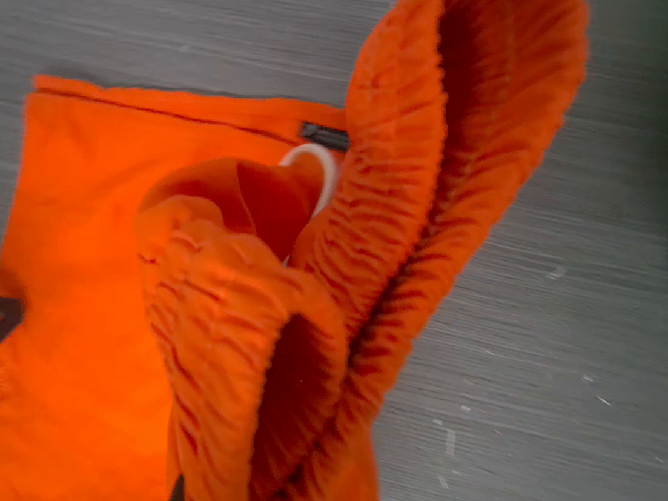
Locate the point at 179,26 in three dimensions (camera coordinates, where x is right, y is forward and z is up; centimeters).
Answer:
(-12.2, 30.8, 16.4)

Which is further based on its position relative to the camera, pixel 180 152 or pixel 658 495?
pixel 658 495

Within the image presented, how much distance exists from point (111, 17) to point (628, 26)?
1.272 ft

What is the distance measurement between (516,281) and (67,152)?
343mm

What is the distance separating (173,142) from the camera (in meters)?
0.290

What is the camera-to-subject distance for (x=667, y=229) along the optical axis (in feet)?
1.149

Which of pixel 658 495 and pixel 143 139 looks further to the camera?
pixel 658 495

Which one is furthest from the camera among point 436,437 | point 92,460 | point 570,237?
point 570,237

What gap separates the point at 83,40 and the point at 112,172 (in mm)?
106

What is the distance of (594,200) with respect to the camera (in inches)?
13.56

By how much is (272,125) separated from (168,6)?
4.83 inches

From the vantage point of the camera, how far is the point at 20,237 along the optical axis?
0.865 feet

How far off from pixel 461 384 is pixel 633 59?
256 mm

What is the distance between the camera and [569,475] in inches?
12.68

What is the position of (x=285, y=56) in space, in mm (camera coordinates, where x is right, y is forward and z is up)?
(-40, 319, 138)

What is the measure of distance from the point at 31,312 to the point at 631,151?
0.451 meters

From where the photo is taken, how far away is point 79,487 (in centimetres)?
25.3

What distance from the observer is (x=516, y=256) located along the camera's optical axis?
33.1cm

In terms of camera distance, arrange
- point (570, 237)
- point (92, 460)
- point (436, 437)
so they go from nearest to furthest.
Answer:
point (92, 460) < point (436, 437) < point (570, 237)

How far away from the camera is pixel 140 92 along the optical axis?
0.961 ft

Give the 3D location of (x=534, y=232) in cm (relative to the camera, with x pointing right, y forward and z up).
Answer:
(13.9, 33.5, 1.1)

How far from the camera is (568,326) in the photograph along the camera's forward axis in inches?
13.09
